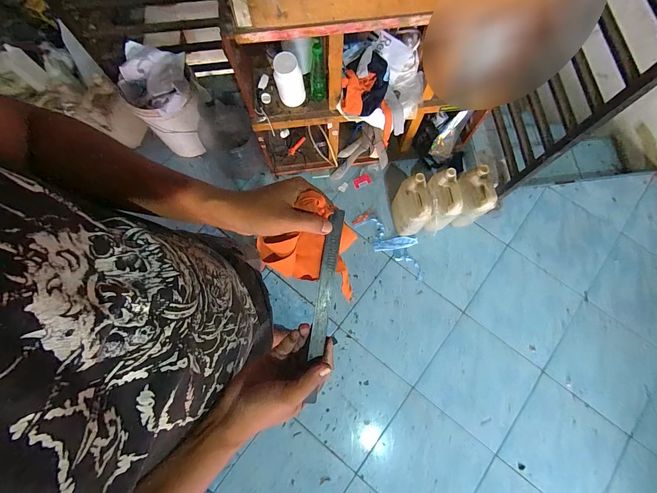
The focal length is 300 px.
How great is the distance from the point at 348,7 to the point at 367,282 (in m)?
1.009

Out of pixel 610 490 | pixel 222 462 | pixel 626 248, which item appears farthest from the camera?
pixel 626 248

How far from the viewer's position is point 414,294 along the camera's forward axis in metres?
1.363

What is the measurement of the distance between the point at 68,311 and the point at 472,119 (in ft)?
4.932

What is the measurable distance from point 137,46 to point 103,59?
6.93 inches

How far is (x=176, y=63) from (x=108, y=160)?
1213mm

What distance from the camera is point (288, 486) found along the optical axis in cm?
116.5

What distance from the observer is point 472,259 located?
1401 mm

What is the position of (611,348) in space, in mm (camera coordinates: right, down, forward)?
(1259, 454, 1339)

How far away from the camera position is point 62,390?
0.184 meters

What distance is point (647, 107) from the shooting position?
1533 millimetres

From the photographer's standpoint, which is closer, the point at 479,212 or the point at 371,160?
the point at 479,212

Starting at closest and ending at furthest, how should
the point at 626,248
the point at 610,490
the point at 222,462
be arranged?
the point at 222,462, the point at 610,490, the point at 626,248

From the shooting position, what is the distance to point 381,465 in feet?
3.918

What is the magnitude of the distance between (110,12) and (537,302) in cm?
217.7

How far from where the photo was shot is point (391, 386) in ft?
4.213

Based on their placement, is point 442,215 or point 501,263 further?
point 501,263

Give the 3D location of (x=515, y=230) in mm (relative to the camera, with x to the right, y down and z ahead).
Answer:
(892, -78, 1433)

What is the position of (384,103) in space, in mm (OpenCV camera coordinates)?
(209, -528, 1115)

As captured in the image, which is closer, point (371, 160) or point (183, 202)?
point (183, 202)

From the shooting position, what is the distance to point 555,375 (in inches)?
49.79

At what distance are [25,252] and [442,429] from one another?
1435 millimetres

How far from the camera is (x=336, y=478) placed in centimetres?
118.4
